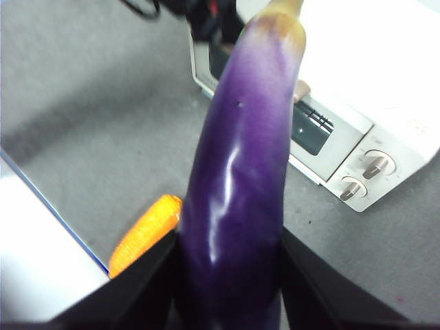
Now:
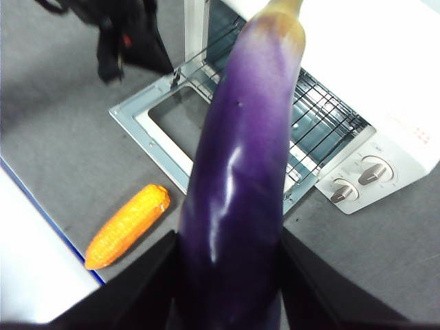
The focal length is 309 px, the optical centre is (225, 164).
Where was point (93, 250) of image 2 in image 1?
[115, 260]
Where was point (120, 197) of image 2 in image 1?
[138, 210]
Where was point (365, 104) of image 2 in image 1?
[361, 100]
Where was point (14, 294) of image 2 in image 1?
[42, 306]
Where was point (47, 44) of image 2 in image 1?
[66, 74]
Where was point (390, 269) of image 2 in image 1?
[409, 265]
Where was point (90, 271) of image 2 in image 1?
hidden
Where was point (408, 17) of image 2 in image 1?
[398, 17]
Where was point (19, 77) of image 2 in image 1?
[41, 106]
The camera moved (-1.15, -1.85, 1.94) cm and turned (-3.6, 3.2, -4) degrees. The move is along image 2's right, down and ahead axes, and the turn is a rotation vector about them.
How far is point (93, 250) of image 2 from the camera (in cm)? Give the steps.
Match in image 1: (115, 260)
Lens distortion: small
With the camera's turn undone = (115, 260) rotated by (3.6, -3.2, 4) degrees = (91, 232)
Shift in y = 232 - 250 = -18 px
Pixels from centre = 232 - 164 = 68 px
Depth = (focal length * move down - pixels from centre * move ahead) / shift = (309 * (-1.85) - 68 * 1.94) / (-18) = (-571.65 - 131.92) / (-18) = -703.57 / (-18) = 39.1 cm
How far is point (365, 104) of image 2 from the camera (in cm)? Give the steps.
Match in image 1: (361, 100)
Lens distortion: small
With the camera's turn undone = (361, 100) rotated by (3.6, -3.2, 4) degrees = (347, 90)
Shift in x = 347 - 365 = -18 px
Pixels from centre = 347 - 225 = 122 px
Depth = (focal length * move right - pixels from centre * move ahead) / shift = (309 * (-1.15) - 122 * 1.94) / (-18) = (-355.35 - 236.68) / (-18) = -592.03 / (-18) = 32.9 cm
